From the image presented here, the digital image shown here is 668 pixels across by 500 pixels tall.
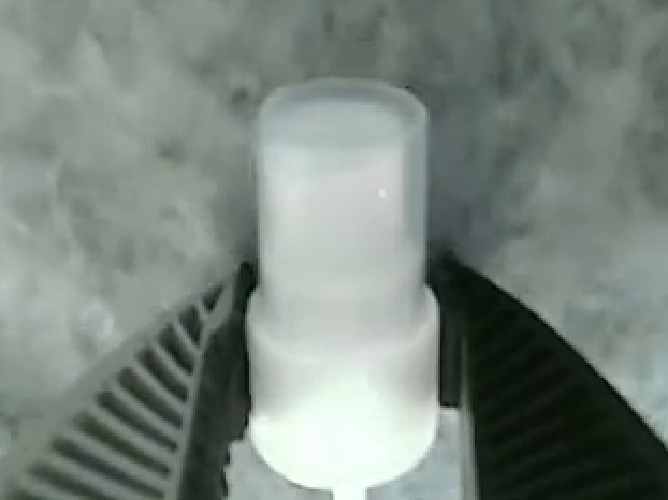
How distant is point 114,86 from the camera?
0.377ft

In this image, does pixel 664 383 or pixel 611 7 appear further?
pixel 664 383

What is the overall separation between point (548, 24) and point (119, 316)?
69 millimetres

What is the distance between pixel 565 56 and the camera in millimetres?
111

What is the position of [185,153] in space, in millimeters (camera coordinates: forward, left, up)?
(120, 18, 12)

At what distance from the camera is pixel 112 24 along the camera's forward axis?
11.0cm

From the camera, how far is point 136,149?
0.120m

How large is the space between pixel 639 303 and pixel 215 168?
0.194ft

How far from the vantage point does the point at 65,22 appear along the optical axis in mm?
110

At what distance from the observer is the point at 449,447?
14.5 cm

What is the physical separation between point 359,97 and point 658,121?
37 millimetres

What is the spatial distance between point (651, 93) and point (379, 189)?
3.6 centimetres

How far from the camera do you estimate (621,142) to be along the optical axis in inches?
4.60

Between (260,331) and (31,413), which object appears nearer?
(260,331)

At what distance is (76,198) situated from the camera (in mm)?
124

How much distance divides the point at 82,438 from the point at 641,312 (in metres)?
0.074

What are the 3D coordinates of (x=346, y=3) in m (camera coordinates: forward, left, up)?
(0.108, -0.001, 0.028)

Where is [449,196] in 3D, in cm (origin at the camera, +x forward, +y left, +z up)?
(12.2, -1.5, 0.7)

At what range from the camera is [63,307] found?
134mm

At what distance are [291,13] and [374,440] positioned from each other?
0.171 ft
